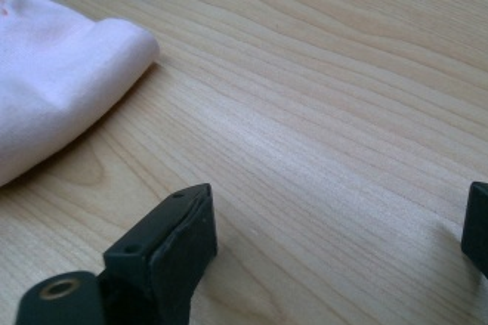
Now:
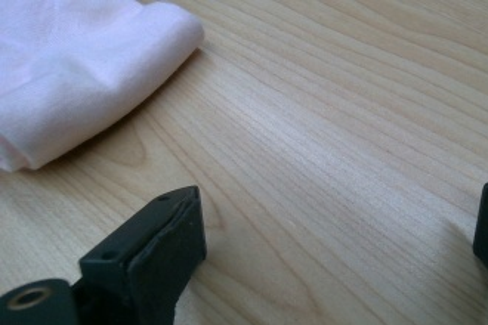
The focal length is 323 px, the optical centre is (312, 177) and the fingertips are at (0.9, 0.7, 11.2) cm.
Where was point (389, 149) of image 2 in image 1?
[347, 151]
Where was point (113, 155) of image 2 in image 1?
[69, 176]
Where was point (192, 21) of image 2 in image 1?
[146, 36]
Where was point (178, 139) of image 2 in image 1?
[136, 155]
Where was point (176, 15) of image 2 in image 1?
[128, 31]
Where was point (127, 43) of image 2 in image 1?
[78, 61]
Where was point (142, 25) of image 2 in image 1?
[94, 42]
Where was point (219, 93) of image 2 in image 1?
[177, 106]
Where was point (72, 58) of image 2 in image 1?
[18, 80]
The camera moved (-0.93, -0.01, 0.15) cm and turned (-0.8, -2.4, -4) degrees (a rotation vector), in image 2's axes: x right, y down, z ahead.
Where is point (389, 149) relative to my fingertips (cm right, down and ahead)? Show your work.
Match in image 1: (347, 151)
Lens distortion: small
Corrected for the turn = (347, 151) rotated by (0.8, 2.4, 4) degrees = (363, 149)
Shift in x = 363 − 389 = -26 px
Pixels from centre = 363 − 312 = 51 px
Depth = (focal length × move right − pixels from centre × move ahead) / shift = (323 × (-0.93) − 51 × 0.15) / (-26) = (-300.39 − 7.65) / (-26) = -308.04 / (-26) = 11.8 cm
Right of the camera = (x − centre x) × depth / focal length = (389 − 312) × 11.8 / 323 = 2.8 cm
Down from the camera = (y − centre y) × depth / focal length = (149 − 177) × 11.8 / 323 = -1.0 cm
From the fingertips = (right, down, depth) − fingertips = (2.8, -1.0, 11.8) − (0.9, 0.7, 11.2) = (1.9, -1.7, 0.6) cm
Would the fingertips close on that exact spot? maybe
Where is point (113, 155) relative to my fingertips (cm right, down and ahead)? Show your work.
Match in image 1: (69, 176)
Lens distortion: small
Corrected for the turn = (69, 176) rotated by (0.8, 2.4, 4) degrees = (90, 156)
Shift in x = 90 − 113 = -23 px
Pixels from centre = 90 − 312 = -222 px
Depth = (focal length × move right − pixels from centre × move ahead) / shift = (323 × (-0.93) − (-222) × 0.15) / (-23) = (-300.39 − (-33.3)) / (-23) = -267.09 / (-23) = 11.6 cm
Right of the camera ≈ -7.3 cm
Down from the camera ≈ -0.8 cm
From the fingertips = (right, down, depth) − fingertips = (-7.3, -0.8, 11.6) − (0.9, 0.7, 11.2) = (-8.2, -1.5, 0.4) cm
Would the fingertips close on that exact spot? no
